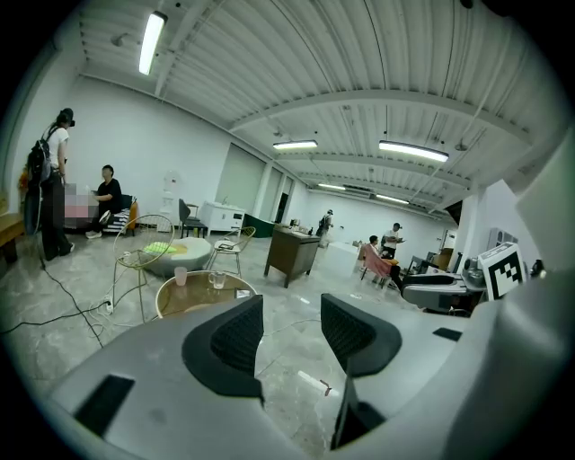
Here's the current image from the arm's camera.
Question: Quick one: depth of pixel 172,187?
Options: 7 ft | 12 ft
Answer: 7 ft

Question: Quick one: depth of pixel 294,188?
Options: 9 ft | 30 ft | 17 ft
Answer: 17 ft

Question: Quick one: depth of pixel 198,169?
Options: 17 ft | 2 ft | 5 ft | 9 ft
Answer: 9 ft

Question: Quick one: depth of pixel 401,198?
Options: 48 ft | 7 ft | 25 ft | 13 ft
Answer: 13 ft

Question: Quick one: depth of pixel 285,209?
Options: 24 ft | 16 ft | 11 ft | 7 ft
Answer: 16 ft

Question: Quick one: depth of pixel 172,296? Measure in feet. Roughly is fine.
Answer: 2 ft.

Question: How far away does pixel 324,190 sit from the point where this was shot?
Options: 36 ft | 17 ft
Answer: 17 ft

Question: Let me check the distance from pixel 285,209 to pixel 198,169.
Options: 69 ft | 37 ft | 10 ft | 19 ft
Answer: 10 ft

